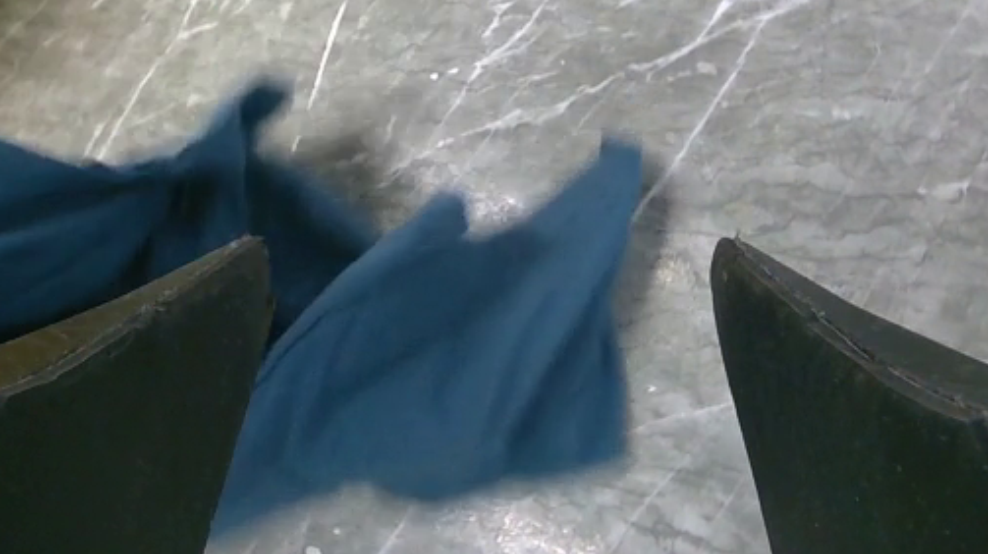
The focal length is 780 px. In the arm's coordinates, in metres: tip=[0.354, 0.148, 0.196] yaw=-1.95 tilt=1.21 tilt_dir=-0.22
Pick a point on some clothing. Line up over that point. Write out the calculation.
Clothing: pixel (444, 354)
Where the gripper would land: (678, 336)
Error right in the picture ≈ -0.099 m
Error up in the picture ≈ -0.006 m
Picture right, in the arm's axes = (cos(yaw), sin(yaw)) = (cos(-1.95), sin(-1.95)) = (-0.370, -0.929)
Picture up, in the arm's axes = (-sin(yaw), cos(yaw)) = (0.929, -0.370)
Move = error right × picture right + error up × picture up = -0.099 × (-0.370, -0.929) + (-0.006) × (0.929, -0.370) = (0.031, 0.094) m
Goal = tip + move = (0.354, 0.148) + (0.031, 0.094) = (0.385, 0.242) m
Distance to move = √(0.031² + 0.094²) = 0.099 m
Lined up already (within 0.02 m)? 0.099 ≥ 0.02, so no
